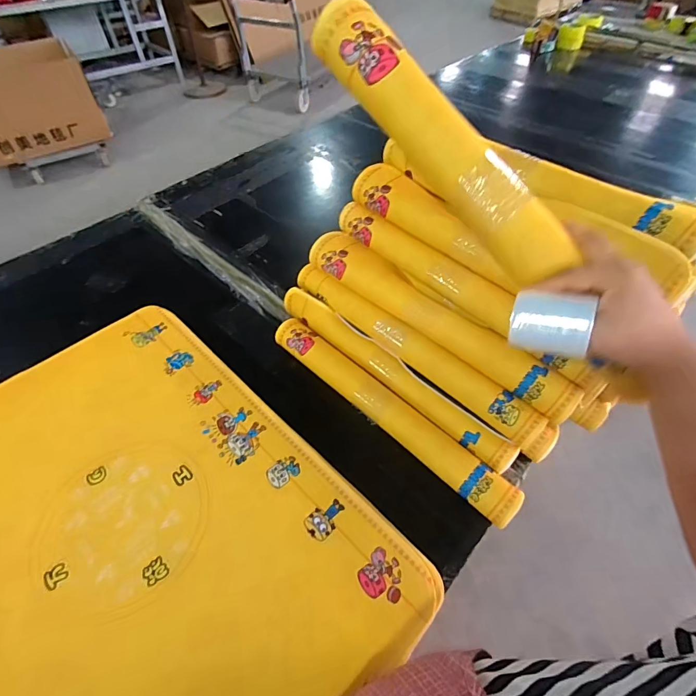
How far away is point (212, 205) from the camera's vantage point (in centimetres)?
112.1

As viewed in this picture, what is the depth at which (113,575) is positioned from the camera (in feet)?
1.72

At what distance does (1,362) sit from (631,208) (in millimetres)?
1115

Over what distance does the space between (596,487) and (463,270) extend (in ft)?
3.39

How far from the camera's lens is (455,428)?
613 mm

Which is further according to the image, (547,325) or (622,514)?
(622,514)

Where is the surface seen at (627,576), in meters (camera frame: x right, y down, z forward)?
(0.844, 0.690, 1.150)

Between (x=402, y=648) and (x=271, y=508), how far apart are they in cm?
24.8

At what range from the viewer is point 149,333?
31.58 inches

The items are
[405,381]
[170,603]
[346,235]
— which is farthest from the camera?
[346,235]

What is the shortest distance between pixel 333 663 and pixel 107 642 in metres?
0.28

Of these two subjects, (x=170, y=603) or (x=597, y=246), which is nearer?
(x=597, y=246)

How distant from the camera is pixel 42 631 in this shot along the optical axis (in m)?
0.48

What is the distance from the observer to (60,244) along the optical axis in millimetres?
1034

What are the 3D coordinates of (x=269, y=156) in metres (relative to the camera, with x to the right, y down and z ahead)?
(-0.268, -0.655, 1.312)

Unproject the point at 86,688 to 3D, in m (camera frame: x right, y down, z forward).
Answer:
(-0.309, 0.403, 0.449)

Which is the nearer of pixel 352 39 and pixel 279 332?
pixel 352 39

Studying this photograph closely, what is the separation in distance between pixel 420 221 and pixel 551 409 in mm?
359

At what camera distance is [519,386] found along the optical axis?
55.2 cm

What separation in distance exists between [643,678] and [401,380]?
465mm

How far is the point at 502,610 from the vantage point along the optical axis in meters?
1.30

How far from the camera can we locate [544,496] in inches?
52.16

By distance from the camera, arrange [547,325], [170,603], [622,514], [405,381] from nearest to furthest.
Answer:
[547,325]
[170,603]
[405,381]
[622,514]
